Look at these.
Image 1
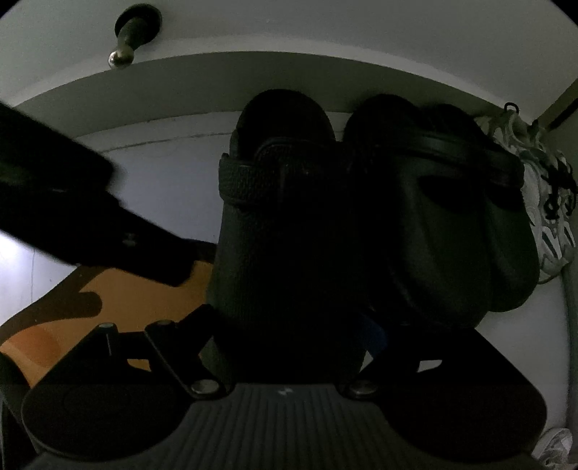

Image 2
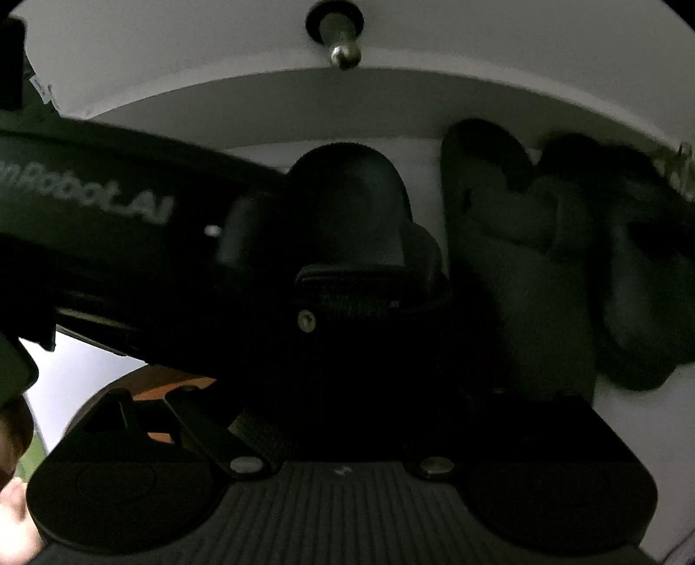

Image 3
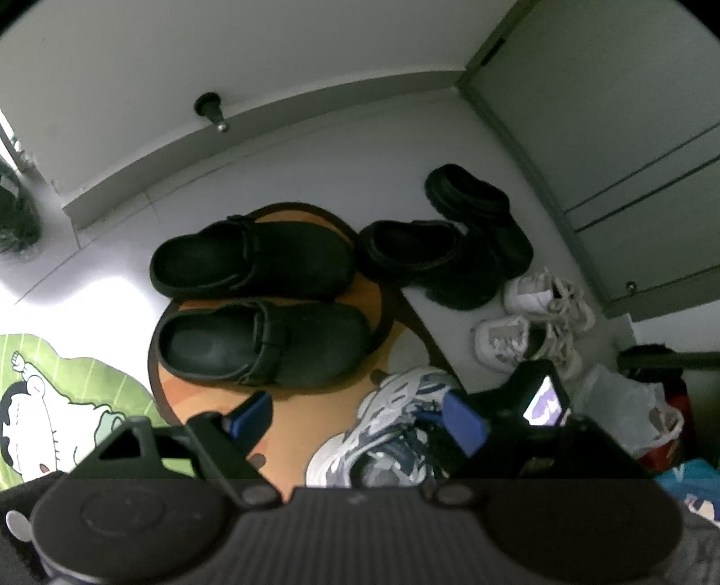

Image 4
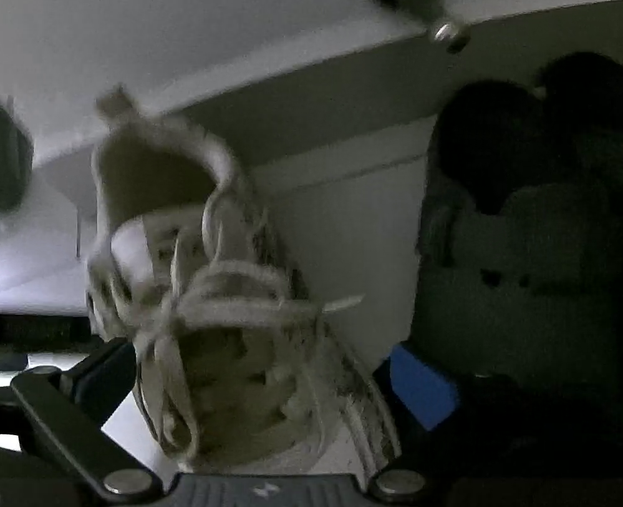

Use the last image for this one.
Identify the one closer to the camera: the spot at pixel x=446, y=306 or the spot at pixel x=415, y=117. The spot at pixel x=446, y=306
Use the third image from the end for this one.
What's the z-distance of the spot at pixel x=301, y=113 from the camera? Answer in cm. 20.3 centimeters
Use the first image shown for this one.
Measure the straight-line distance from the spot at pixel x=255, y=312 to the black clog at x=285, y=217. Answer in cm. 3.8 centimeters
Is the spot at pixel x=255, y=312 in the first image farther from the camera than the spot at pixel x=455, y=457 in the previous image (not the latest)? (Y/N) N
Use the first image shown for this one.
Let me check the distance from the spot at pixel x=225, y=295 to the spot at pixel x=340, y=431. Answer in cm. 7.6 centimeters
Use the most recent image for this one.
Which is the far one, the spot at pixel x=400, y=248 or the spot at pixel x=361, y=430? The spot at pixel x=400, y=248
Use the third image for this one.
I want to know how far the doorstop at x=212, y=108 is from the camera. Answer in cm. 37.1 centimeters
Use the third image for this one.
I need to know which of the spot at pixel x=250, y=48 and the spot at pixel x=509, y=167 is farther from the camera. The spot at pixel x=509, y=167
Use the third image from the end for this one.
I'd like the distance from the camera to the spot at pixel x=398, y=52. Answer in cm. 16.3 centimeters
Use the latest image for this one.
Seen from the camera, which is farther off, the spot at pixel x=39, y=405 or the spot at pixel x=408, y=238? The spot at pixel x=408, y=238
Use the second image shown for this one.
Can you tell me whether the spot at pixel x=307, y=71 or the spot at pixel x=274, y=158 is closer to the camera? The spot at pixel x=307, y=71
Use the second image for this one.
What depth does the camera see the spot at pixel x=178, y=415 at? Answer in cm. 7.6 centimeters
